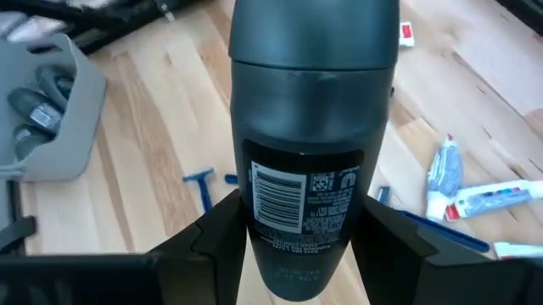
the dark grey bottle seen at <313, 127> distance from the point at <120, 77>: 48 cm
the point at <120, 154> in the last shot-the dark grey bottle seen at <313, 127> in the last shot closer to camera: The dark grey bottle seen at <313, 127> in the last shot
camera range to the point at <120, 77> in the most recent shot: 45 cm
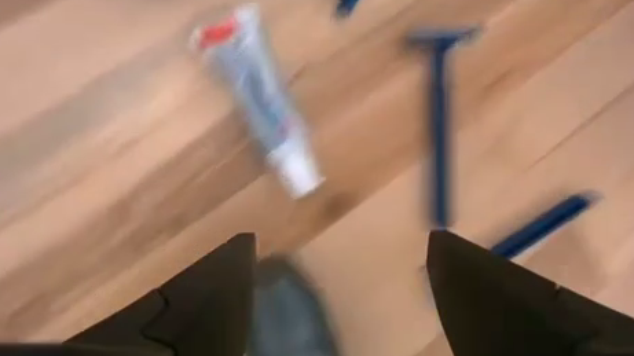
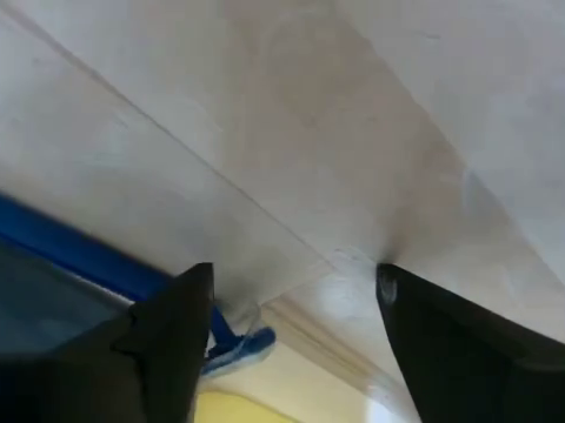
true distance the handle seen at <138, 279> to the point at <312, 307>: 6 cm
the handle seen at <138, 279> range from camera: 12 cm
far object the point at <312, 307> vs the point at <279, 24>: The point at <312, 307>
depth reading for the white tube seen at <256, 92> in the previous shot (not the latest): 22 cm
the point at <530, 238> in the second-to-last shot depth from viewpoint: 26 cm
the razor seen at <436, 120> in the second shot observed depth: 26 cm
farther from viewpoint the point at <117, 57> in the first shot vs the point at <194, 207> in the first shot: The point at <117, 57> in the first shot
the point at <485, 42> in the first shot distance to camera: 36 cm
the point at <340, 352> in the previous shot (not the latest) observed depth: 24 cm
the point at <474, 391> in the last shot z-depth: 7 cm
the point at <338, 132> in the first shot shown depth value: 6 cm
